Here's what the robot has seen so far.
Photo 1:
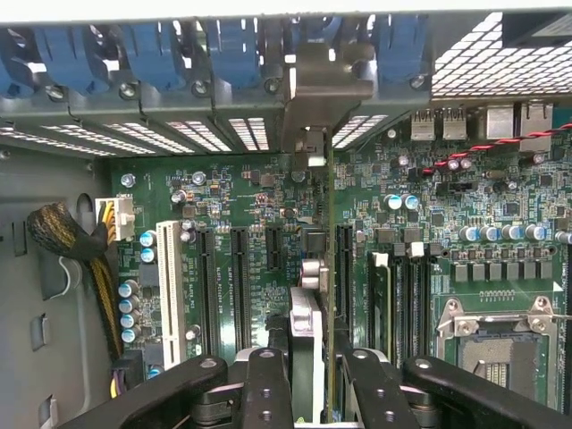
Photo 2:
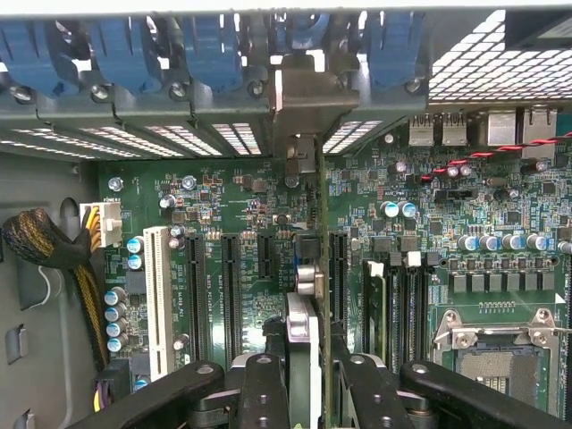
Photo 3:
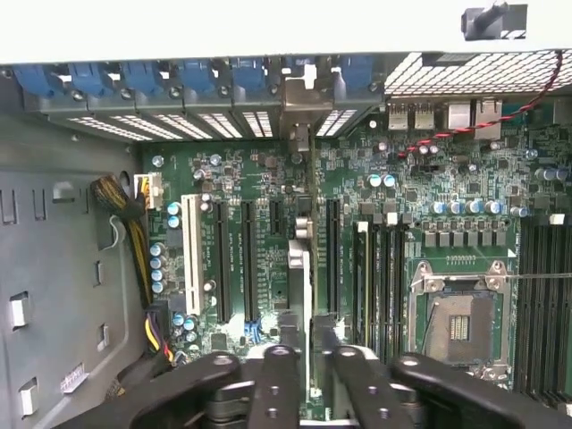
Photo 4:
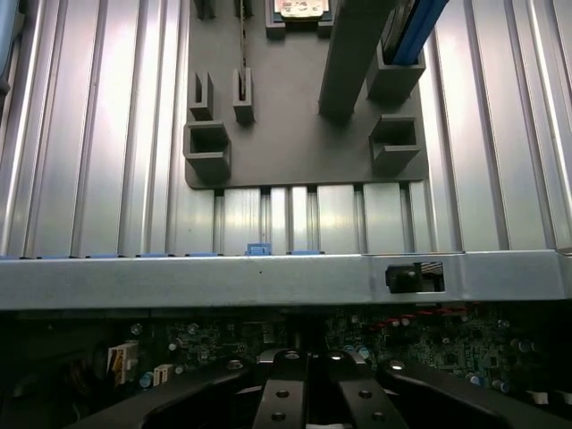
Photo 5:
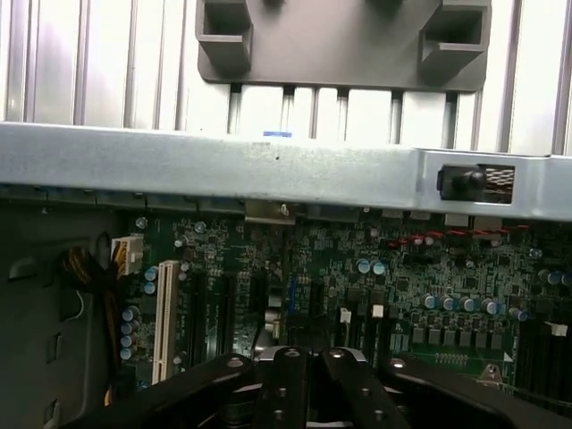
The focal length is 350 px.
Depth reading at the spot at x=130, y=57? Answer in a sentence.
I'd say 266 mm.
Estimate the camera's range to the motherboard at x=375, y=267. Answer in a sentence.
It's 232 mm away.
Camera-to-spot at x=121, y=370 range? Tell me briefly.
About 244 mm from the camera.
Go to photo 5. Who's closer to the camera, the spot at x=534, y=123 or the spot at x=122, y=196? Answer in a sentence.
The nearer one is the spot at x=122, y=196.
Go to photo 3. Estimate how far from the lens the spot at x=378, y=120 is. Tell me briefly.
Roughly 248 mm from the viewpoint.
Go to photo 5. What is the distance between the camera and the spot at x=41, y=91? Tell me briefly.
Looks like 269 mm.
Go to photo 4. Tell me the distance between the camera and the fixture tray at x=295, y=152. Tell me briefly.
About 307 mm.
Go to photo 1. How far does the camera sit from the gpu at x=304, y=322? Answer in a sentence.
That's 127 mm.
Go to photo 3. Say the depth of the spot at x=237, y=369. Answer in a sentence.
I'd say 97 mm.
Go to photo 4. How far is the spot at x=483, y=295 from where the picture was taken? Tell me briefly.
Depth: 117 mm.
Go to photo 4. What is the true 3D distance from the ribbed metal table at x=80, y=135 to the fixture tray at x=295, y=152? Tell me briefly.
Close to 197 mm.
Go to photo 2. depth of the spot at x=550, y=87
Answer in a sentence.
I'd say 144 mm.
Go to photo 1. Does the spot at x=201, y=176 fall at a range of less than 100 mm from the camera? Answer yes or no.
no
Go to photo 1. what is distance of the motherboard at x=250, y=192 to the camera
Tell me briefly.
About 209 mm from the camera.
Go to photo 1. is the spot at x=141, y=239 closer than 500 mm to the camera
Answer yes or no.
yes
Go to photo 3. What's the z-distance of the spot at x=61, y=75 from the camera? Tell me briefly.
Maybe 138 mm.
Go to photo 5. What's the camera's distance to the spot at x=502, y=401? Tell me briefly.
Roughly 81 mm from the viewpoint.
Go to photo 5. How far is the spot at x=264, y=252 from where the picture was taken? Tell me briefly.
244 mm, roughly.
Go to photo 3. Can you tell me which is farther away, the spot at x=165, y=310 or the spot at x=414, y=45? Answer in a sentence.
It would be the spot at x=165, y=310.
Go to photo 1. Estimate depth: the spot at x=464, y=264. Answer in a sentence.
It's about 210 mm away.
